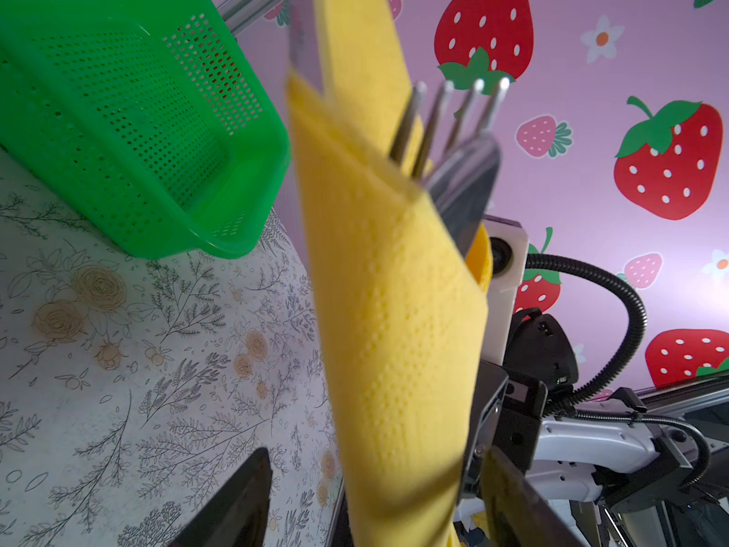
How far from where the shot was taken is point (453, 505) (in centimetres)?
8.7

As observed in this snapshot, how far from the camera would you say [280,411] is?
40.6cm

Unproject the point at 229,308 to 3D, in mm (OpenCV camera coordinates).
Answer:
(-170, 42, 395)

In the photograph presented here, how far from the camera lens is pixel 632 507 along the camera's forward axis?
347 mm

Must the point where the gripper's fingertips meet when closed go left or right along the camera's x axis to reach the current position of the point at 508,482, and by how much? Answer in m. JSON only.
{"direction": "right", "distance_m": 0.032}

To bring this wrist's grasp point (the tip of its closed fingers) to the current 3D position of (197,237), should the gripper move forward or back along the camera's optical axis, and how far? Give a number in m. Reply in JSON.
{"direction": "forward", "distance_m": 0.159}

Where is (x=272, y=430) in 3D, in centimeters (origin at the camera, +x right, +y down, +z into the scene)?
(-11.3, 18.3, 38.0)

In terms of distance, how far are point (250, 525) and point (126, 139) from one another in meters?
0.407

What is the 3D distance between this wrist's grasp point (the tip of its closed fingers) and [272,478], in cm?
32.5

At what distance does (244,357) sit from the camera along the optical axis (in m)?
0.385

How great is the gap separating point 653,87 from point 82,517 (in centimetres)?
85.5

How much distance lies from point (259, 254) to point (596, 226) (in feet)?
2.056

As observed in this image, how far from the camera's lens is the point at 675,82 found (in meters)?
0.496

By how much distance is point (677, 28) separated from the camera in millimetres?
480

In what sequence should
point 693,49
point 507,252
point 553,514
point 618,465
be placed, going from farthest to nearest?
point 693,49, point 618,465, point 507,252, point 553,514

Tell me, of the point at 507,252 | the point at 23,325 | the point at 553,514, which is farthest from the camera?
the point at 23,325

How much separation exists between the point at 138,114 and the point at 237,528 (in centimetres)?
45.2

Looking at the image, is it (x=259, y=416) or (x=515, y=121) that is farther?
(x=515, y=121)

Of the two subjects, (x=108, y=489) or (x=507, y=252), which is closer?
(x=507, y=252)

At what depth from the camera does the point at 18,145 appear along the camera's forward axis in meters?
0.234

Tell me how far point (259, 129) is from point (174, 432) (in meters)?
0.437

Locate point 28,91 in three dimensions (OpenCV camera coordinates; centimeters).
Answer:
(-20.6, -10.5, 20.4)

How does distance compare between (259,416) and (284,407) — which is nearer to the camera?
(259,416)

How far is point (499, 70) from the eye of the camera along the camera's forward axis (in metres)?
0.548

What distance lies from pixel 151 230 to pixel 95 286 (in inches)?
2.42

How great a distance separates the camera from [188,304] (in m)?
0.341

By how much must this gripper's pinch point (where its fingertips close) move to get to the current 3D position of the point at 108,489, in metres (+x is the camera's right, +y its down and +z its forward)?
(-0.182, 0.086, 0.124)
